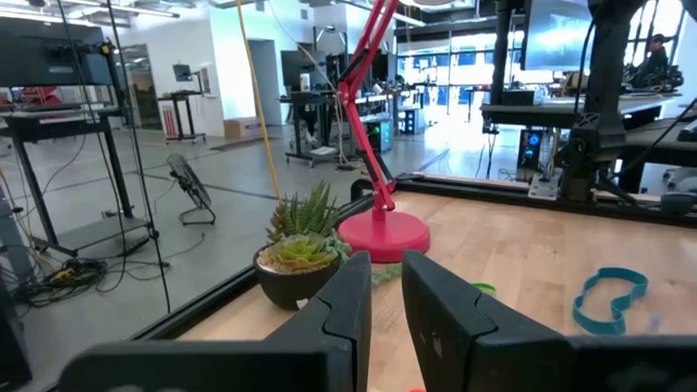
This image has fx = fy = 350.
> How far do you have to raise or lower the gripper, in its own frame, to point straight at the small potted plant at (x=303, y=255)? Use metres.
0.131 m down
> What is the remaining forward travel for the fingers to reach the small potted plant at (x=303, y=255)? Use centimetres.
24.0 cm
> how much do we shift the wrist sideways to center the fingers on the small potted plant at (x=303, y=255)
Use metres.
0.063 m to the left
